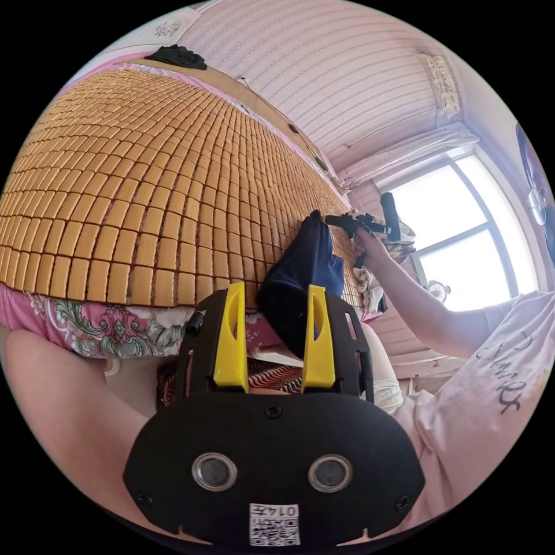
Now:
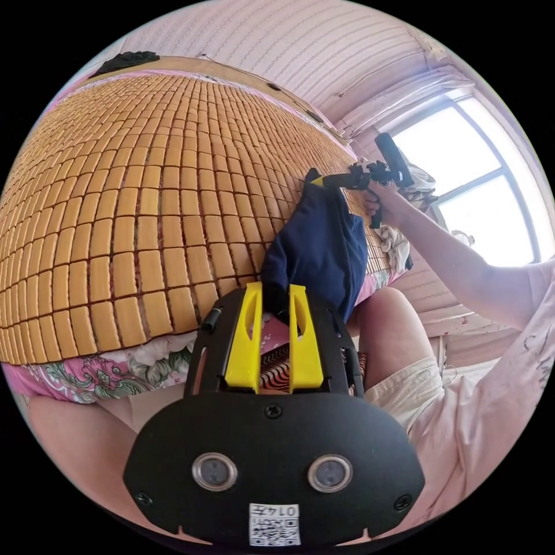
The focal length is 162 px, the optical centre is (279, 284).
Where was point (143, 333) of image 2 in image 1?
[171, 299]
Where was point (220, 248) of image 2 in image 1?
[235, 257]
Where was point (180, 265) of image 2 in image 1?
[208, 261]
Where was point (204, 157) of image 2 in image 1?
[233, 187]
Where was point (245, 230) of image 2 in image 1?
[254, 250]
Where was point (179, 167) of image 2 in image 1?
[215, 190]
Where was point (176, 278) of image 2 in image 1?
[204, 269]
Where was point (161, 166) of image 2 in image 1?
[203, 184]
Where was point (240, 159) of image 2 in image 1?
[258, 195]
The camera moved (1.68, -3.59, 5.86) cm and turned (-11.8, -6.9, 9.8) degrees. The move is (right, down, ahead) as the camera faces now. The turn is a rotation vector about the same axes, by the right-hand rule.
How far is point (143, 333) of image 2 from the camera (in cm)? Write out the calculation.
In image 1: (171, 299)
Lens distortion: too large to triangulate
Estimated depth ≈ 9.4 cm
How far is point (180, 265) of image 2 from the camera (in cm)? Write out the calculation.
In image 1: (208, 261)
Lens distortion: too large to triangulate
Estimated depth ≈ 12.6 cm
